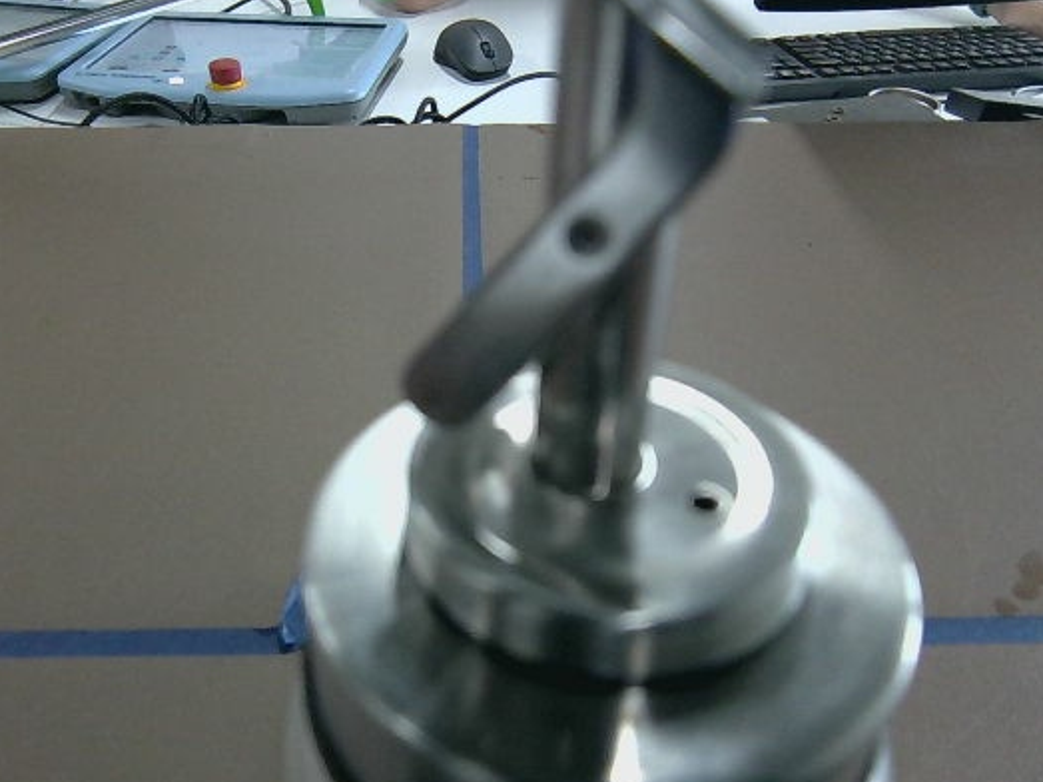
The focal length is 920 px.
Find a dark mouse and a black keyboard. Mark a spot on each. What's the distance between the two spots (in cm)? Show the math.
Dark mouse: pixel (471, 48), depth ≈ 94.1 cm
Black keyboard: pixel (910, 60), depth ≈ 92.9 cm
Gap in the image plane ≈ 44.3 cm
Depth gap = 94.1 − 92.9 = 1.2 cm
Total distance = √(gap in the image plane² + depth gap²) = √(44.3² + 1.2²) = 44.3 cm
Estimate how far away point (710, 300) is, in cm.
43.6
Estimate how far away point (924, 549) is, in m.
0.315
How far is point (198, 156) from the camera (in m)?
0.558
